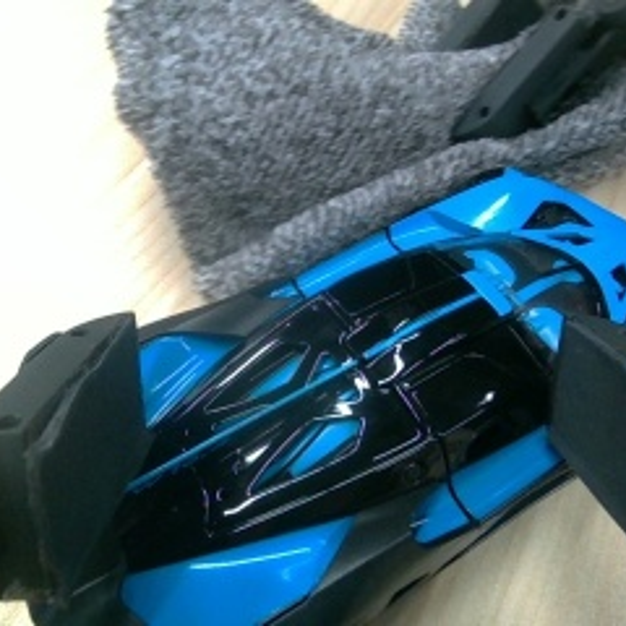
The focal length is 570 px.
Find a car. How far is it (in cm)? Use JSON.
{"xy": [348, 384], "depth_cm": 9.5}
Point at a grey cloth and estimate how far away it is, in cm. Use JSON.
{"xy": [290, 110], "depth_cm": 13.1}
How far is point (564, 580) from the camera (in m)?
0.11
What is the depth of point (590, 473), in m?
0.08
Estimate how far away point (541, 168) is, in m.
0.15
